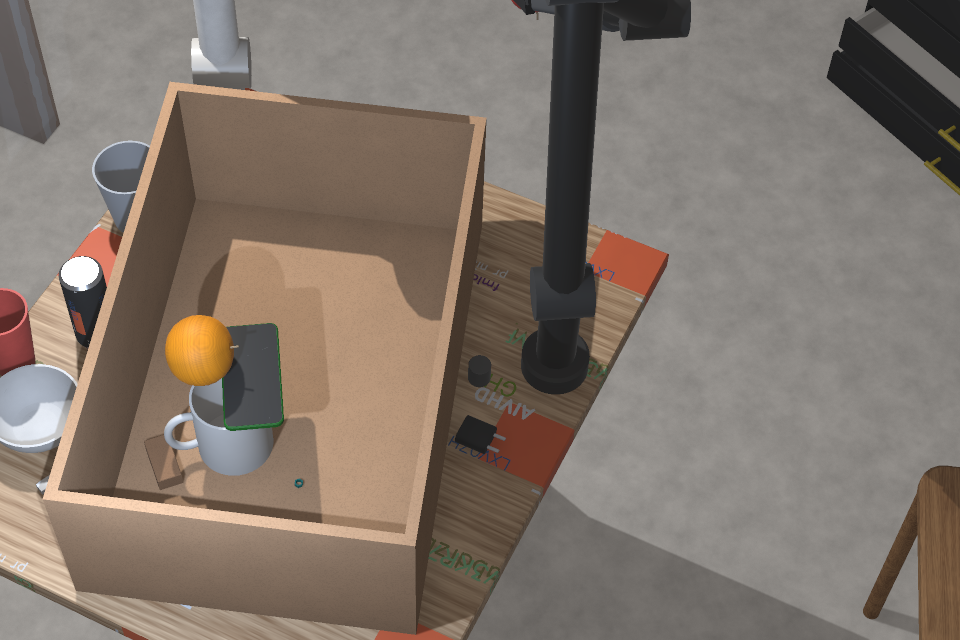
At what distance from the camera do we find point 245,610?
206.8cm

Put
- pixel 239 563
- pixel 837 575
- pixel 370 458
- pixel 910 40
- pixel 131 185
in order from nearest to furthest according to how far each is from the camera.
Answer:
pixel 239 563 → pixel 370 458 → pixel 131 185 → pixel 837 575 → pixel 910 40

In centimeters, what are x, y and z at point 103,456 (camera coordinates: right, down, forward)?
(-43.8, 15.9, 208.5)

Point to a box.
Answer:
(163,462)

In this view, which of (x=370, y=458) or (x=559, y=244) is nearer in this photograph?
(x=559, y=244)

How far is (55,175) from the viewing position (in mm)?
3563

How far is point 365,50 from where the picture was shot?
3.77m

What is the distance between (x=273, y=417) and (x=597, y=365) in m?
0.44

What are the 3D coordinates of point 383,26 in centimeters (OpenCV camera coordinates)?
(-20.6, -62.5, 381.5)

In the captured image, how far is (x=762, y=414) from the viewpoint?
3.29 meters

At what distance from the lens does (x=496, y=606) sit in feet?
10.02

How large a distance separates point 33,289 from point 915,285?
5.550 feet

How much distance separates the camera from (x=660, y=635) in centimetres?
303.1

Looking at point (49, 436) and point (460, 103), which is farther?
point (460, 103)

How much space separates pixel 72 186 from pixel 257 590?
5.655 feet

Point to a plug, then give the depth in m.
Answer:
(477, 435), 2.194 m

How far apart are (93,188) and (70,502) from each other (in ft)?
5.70

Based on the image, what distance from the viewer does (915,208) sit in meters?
3.57

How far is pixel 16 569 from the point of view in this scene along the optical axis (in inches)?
82.57
